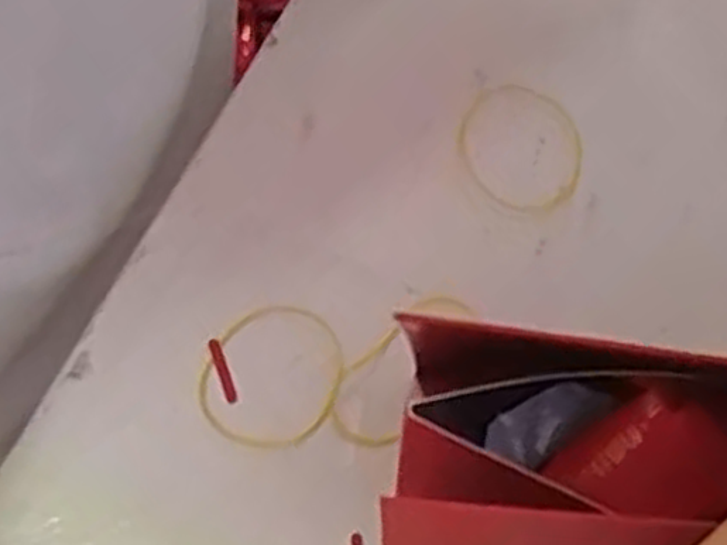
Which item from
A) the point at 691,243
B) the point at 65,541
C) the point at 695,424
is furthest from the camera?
the point at 691,243

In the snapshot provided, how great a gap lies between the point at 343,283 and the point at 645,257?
0.09m

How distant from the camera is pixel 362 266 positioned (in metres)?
0.29

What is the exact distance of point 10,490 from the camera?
0.27m

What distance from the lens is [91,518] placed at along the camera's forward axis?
0.867 ft

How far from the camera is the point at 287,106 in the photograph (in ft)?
1.04

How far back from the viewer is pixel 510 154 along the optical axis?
30.4cm

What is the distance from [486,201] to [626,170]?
1.68 inches

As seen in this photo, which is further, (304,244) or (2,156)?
(304,244)

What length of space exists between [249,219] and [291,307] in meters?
0.03

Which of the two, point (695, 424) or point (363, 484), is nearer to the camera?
point (695, 424)

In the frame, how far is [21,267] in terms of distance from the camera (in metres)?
0.29

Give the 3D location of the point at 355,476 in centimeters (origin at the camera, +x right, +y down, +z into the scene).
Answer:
(-0.2, 5.3, 26.4)

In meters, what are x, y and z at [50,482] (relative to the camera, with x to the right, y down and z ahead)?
(-0.083, 0.055, 0.270)

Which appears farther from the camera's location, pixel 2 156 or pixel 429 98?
pixel 429 98

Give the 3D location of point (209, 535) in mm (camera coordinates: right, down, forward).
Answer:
(-40, 68, 263)

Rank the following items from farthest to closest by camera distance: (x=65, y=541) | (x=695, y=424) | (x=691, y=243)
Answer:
(x=691, y=243)
(x=65, y=541)
(x=695, y=424)

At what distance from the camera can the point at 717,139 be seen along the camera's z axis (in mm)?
303

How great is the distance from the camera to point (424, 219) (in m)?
0.30

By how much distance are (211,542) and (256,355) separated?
52 mm

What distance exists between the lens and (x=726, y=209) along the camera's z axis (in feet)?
0.95

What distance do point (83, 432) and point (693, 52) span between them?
215 millimetres

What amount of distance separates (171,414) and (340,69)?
0.397 ft
